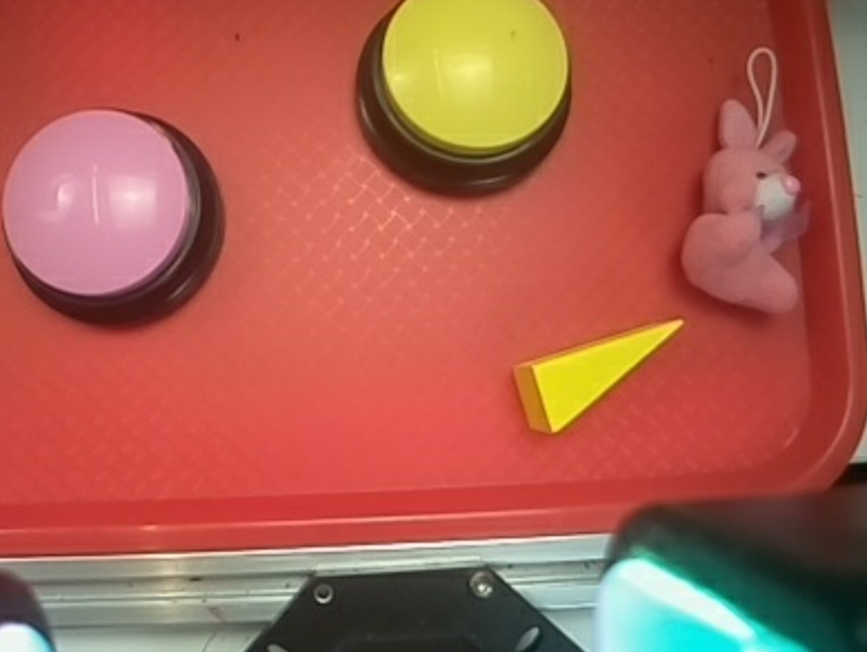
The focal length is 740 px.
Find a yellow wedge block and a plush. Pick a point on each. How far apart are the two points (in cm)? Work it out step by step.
Yellow wedge block: pixel (559, 386), depth: about 27.1 cm
Plush: pixel (750, 214), depth: about 27.3 cm
Offset in the image plane: about 9.9 cm
Depth offset = 27.3 - 27.1 = 0.2 cm
Distance = sqrt(offset in the image plane^2 + depth offset^2) = sqrt(9.9^2 + 0.2^2) = 9.9 cm
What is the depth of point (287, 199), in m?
0.302
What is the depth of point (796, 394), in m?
0.301
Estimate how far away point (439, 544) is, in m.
0.287
